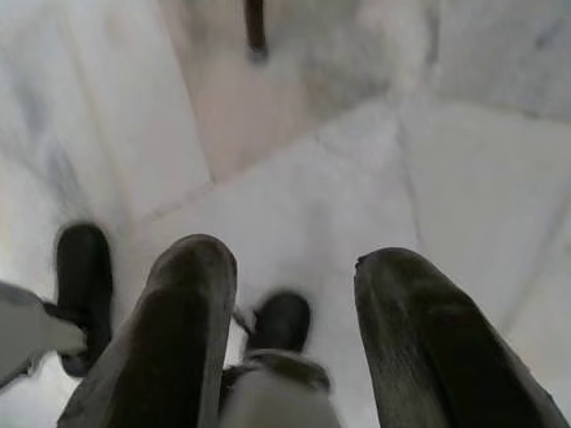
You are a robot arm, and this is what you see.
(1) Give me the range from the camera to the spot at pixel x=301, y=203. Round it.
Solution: 25 in.
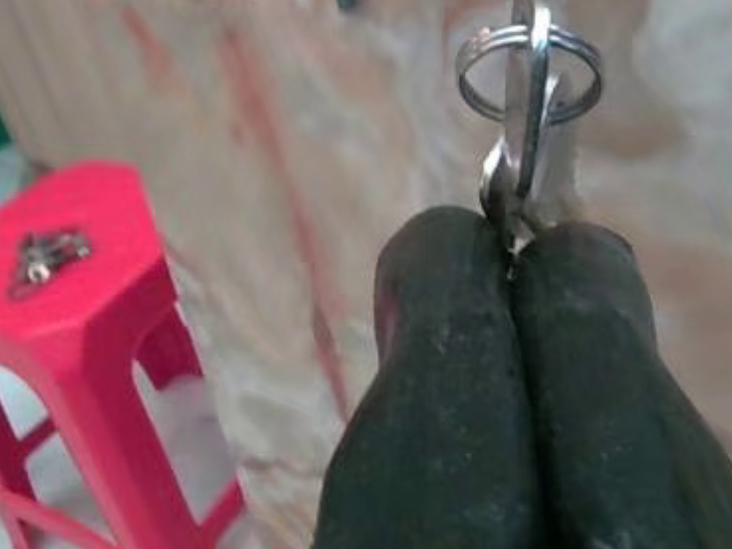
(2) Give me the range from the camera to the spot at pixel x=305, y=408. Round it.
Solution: 22 in.
